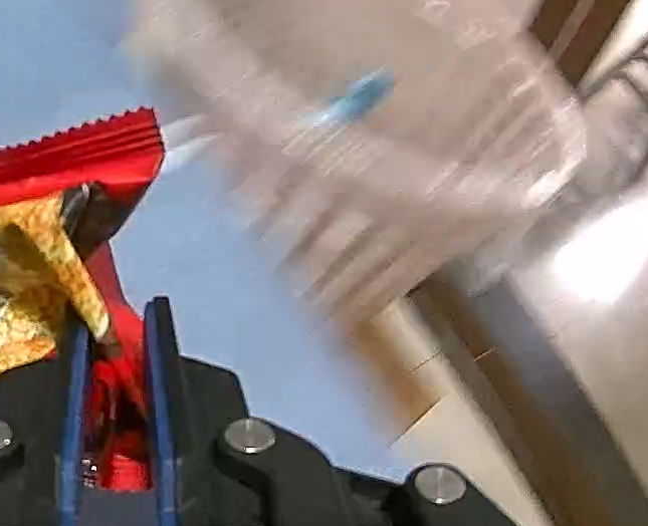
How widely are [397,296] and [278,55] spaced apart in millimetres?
220

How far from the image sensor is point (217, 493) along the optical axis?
3.02 inches

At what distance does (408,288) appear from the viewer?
1.291 feet

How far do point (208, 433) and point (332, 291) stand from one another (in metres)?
0.282

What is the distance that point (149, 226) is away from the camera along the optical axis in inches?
9.81

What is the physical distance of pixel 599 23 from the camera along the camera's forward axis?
585 mm

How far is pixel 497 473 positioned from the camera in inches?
32.36

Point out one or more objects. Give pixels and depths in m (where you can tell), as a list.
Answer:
- basket (358, 110)
- red-and-gold wrapper (51, 221): 0.101 m

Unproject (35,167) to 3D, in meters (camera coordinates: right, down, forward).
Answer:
(-0.053, -0.017, 0.105)

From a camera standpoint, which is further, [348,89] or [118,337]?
[348,89]

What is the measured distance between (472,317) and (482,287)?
6.9cm

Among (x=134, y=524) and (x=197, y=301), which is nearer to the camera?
(x=134, y=524)

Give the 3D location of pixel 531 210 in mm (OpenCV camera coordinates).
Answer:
(105, -22, 294)

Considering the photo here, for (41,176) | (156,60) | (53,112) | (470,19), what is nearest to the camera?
(41,176)

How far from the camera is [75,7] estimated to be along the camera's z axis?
31.7 cm

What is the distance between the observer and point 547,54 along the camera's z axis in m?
0.642

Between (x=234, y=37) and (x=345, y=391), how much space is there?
315mm

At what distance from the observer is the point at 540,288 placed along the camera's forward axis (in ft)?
3.461
